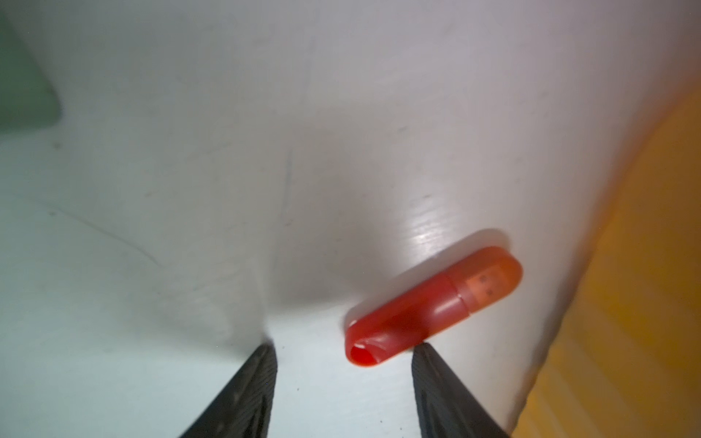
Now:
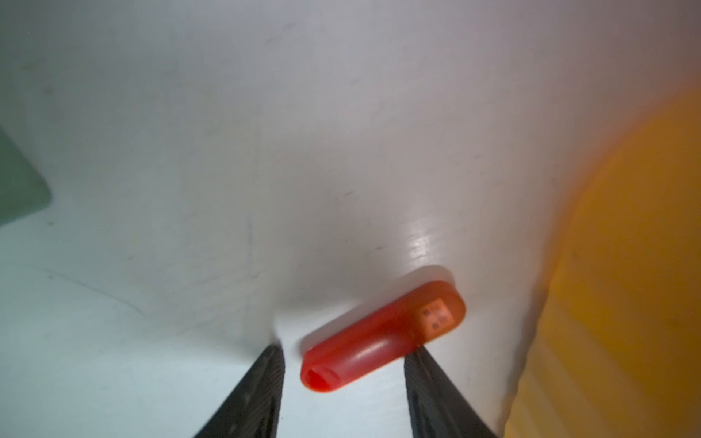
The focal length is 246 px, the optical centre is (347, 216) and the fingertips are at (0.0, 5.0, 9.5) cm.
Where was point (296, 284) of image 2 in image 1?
[332, 236]
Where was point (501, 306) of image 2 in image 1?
[540, 269]
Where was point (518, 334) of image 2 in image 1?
[553, 301]
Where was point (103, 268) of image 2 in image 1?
[115, 206]
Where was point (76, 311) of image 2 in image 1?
[80, 258]
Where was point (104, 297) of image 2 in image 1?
[114, 242]
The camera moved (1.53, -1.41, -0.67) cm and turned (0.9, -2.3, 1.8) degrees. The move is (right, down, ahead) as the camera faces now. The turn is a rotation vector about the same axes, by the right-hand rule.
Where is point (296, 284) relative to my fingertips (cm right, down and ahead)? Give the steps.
Same point in image 1: (332, 236)
Lens distortion: small
With the camera's turn undone = (332, 236) rotated by (-0.9, 2.3, -1.8) degrees = (343, 240)
Shift in x = 343 - 296 = 47 px
Pixels from centre = 343 - 347 = -4 px
Depth = (focal length × move right - pixels from centre × move ahead) / shift = (246 × 1.53 - (-4) × (-0.67)) / 47 = (376.38 - 2.68) / 47 = 373.7 / 47 = 8.0 cm
Right of the camera = (x - centre x) × depth / focal length = (296 - 347) × 8.0 / 246 = -1.7 cm
Down from the camera = (y - centre y) × depth / focal length = (284 - 216) × 8.0 / 246 = 2.2 cm
From the fingertips = (right, down, depth) - fingertips = (-1.7, 2.2, 8.0) - (0.0, 5.0, 9.5) = (-1.7, -2.8, -1.5) cm
Is that point where the fingertips would close? no
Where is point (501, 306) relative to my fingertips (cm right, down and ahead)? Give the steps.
Same point in image 1: (540, 269)
Lens distortion: small
With the camera's turn undone = (540, 269) rotated by (-0.9, 2.3, -1.8) degrees = (559, 268)
Shift in x = 559 - 501 = 58 px
Pixels from centre = 559 - 347 = 212 px
Depth = (focal length × move right - pixels from centre × move ahead) / shift = (246 × 1.53 - 212 × (-0.67)) / 58 = (376.38 - (-142.04)) / 58 = 518.42 / 58 = 8.9 cm
Right of the camera ≈ 5.6 cm
Down from the camera ≈ 3.0 cm
From the fingertips = (right, down, depth) - fingertips = (5.6, 3.0, 8.9) - (0.0, 5.0, 9.5) = (5.6, -2.0, -0.6) cm
Is that point where the fingertips would close? no
